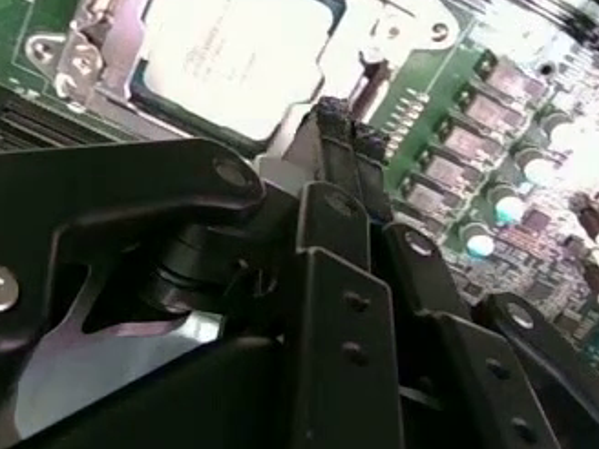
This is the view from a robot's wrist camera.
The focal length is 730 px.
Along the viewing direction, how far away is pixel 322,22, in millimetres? 185
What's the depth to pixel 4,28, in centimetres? 19.5
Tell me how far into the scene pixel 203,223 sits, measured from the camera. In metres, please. 0.106
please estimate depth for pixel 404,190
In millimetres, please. 215
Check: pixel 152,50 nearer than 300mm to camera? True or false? True
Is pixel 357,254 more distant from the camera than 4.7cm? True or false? True
